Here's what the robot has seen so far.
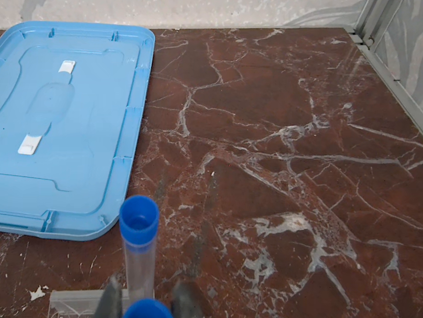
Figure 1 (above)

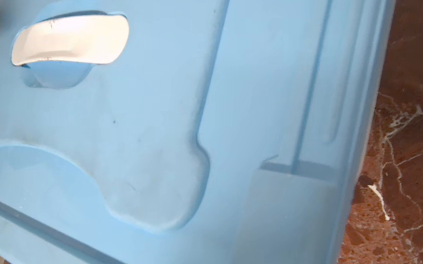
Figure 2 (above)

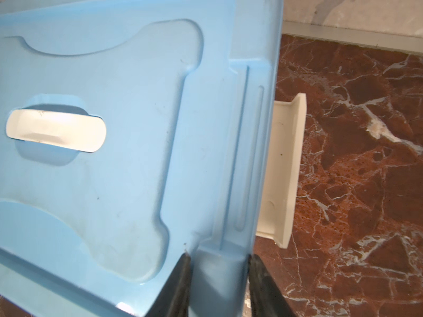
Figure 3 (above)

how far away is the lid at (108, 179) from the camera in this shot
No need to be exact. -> around 129 mm
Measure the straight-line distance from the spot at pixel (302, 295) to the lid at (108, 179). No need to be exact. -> around 265 mm
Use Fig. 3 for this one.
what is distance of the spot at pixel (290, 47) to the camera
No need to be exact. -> around 277 mm
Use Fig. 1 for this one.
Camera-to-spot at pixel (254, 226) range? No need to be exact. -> around 314 mm
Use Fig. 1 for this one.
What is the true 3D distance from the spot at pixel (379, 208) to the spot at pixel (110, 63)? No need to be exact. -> around 355 mm
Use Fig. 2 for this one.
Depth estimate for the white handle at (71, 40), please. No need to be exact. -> around 185 mm
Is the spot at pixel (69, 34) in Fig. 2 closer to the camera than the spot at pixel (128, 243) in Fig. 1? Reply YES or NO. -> NO
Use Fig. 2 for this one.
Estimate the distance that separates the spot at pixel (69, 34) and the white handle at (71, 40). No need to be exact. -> around 5 mm
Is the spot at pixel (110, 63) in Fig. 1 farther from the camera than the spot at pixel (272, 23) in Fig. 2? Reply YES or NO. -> YES
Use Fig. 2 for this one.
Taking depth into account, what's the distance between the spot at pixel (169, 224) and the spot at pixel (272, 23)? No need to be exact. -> around 78 mm
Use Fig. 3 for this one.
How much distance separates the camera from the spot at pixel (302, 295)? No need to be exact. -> around 229 mm
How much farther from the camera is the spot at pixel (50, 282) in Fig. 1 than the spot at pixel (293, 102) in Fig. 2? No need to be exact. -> 140 mm
